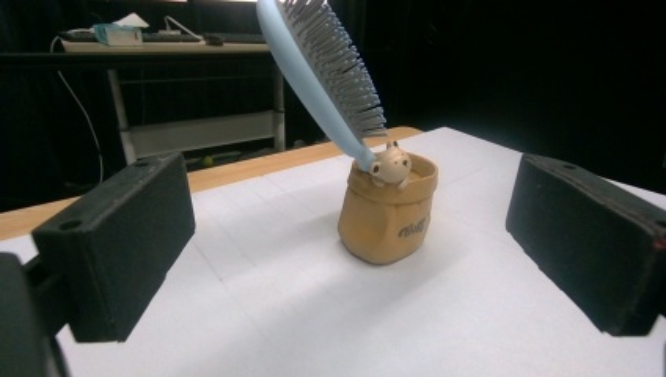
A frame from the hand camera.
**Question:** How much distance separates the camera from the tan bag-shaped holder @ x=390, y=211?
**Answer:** Roughly 27.0 cm from the viewpoint.

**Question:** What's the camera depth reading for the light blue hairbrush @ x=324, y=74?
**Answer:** Depth: 19.6 cm.

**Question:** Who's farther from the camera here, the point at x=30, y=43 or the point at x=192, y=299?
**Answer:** The point at x=30, y=43.

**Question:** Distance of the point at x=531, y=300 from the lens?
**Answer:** Looks like 26.5 cm.

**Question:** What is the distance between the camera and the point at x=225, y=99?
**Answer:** About 171.3 cm from the camera.

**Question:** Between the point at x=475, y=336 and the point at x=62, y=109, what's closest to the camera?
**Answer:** The point at x=475, y=336 is nearer the lens.

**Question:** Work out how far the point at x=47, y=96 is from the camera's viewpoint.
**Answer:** The camera is 128.1 cm from the point at x=47, y=96.

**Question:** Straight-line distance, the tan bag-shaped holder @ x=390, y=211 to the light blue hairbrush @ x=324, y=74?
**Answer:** Around 12.2 cm.

